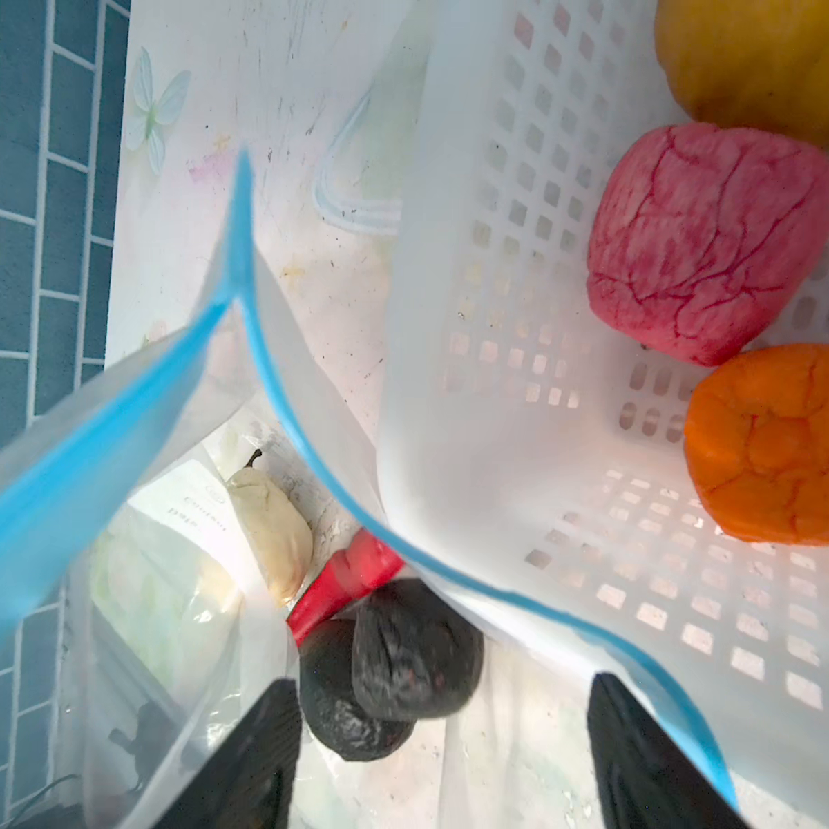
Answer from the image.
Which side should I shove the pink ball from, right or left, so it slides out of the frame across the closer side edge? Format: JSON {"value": "left"}
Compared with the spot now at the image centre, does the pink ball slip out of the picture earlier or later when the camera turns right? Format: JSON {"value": "later"}
